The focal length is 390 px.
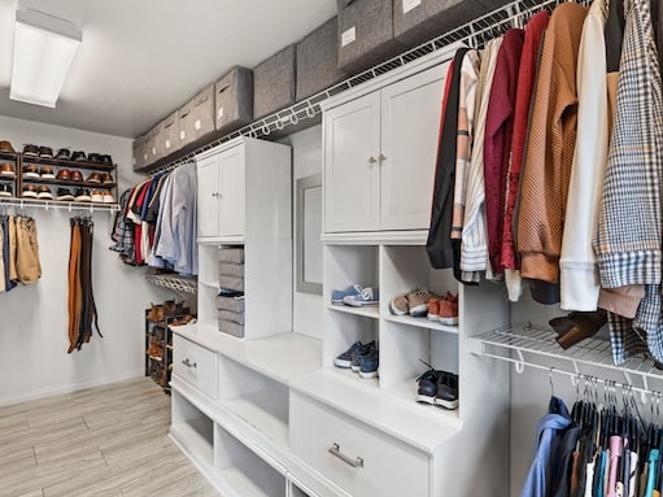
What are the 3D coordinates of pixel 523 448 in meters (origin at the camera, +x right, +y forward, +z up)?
(0.73, 1.42, -0.76)

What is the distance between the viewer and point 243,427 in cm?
206

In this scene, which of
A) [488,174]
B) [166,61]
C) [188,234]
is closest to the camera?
[488,174]

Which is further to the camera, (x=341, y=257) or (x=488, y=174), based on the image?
(x=341, y=257)

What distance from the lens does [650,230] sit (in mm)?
727

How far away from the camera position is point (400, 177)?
1.42 m

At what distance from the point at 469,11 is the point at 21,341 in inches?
169

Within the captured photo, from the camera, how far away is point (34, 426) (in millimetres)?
3171

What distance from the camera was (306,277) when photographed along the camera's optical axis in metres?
2.53

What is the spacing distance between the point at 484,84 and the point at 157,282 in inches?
150

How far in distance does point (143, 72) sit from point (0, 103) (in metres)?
1.51

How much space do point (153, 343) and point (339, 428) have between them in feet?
10.4

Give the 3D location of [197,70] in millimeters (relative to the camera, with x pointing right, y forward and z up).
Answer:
(-820, 2550, 1104)

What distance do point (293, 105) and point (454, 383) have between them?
63.0 inches

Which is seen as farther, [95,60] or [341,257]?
[95,60]

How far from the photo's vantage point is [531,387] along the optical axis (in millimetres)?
1404

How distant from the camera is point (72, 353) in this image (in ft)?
12.8

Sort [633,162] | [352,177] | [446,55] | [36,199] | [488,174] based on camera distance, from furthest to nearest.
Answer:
[36,199]
[352,177]
[446,55]
[488,174]
[633,162]

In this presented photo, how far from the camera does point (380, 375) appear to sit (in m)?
1.51

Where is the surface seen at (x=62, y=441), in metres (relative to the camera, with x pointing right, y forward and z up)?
(-1.86, 2.89, -1.35)

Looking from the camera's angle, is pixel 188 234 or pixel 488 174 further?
pixel 188 234

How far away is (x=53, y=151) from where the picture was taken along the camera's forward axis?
382 cm

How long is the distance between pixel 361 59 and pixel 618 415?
5.11ft
